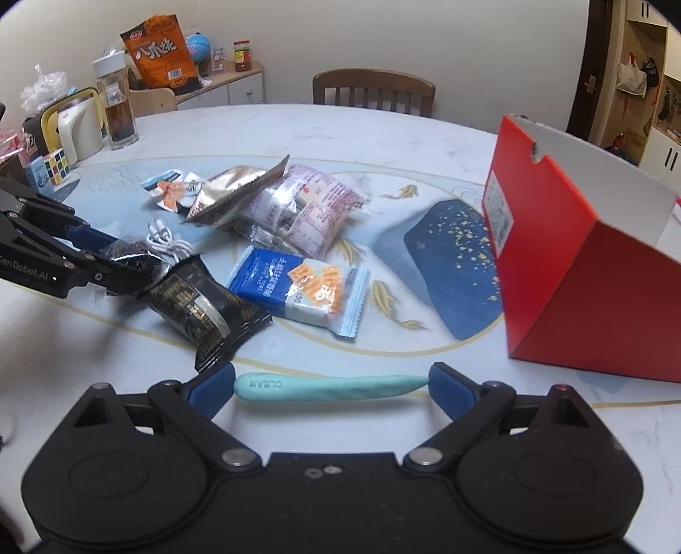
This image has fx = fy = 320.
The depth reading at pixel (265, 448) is 14 cm.
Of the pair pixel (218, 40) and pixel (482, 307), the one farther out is pixel (218, 40).
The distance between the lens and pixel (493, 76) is 89 cm.
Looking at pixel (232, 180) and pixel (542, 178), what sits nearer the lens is pixel (542, 178).
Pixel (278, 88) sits 111 cm from the camera.
